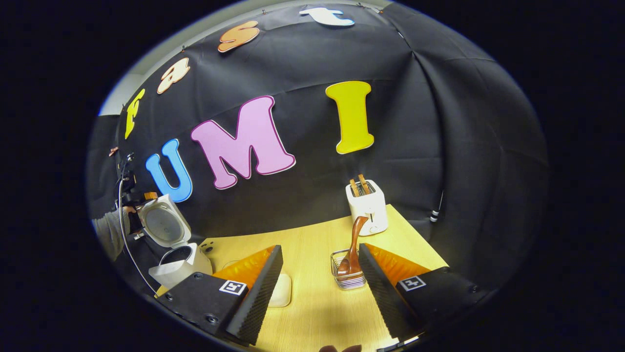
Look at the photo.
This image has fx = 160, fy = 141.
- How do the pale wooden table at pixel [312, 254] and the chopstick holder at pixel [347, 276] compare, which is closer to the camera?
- The chopstick holder.
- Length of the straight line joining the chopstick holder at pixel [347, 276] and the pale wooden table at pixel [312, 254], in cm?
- 23.4 centimeters.
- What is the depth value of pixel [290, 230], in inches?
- 28.4 inches.
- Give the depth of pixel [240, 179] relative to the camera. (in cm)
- 56.0 centimeters.
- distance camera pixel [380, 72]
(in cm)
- 41.9 centimeters.
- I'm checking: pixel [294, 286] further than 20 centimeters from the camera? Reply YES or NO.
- YES.
